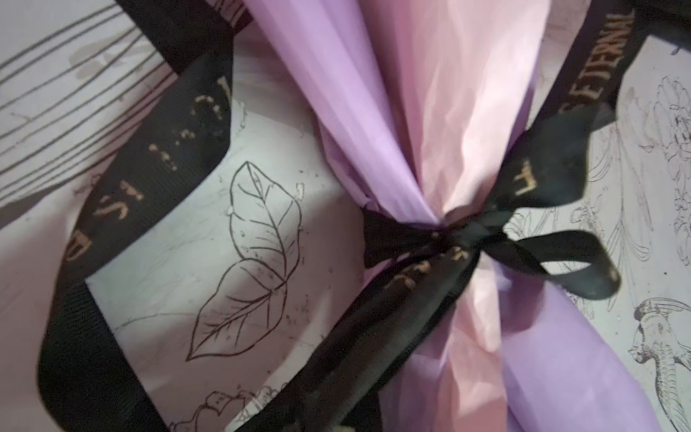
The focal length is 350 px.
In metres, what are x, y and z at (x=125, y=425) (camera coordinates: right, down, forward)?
(-0.062, 0.055, 0.090)

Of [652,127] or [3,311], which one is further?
[652,127]

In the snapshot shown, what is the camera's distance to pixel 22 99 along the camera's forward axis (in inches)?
3.61

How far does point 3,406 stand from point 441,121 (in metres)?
0.132

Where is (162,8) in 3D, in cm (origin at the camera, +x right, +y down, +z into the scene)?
(-6.2, -6.5, 11.8)

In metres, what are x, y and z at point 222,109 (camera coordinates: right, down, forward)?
(-0.043, -0.034, 0.120)

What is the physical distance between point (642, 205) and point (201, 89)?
33.8cm

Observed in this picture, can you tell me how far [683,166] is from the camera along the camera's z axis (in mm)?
370

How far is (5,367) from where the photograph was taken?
7.9 cm

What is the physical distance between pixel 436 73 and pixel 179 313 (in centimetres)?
9.6

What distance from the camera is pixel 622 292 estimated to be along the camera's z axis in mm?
268

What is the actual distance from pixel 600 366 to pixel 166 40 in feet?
0.545

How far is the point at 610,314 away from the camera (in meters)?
0.255

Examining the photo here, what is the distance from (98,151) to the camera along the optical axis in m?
0.100

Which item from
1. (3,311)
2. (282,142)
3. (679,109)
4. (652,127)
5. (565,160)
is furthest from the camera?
(679,109)

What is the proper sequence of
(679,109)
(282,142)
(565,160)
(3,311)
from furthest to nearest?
(679,109) > (282,142) > (565,160) > (3,311)

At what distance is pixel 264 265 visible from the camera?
12.4cm

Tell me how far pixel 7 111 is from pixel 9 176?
0.056 feet

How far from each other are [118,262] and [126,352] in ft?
0.082

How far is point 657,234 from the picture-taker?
315mm

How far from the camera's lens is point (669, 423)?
27.5 centimetres

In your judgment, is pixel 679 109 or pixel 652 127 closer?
pixel 652 127

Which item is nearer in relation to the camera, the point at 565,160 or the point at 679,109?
the point at 565,160
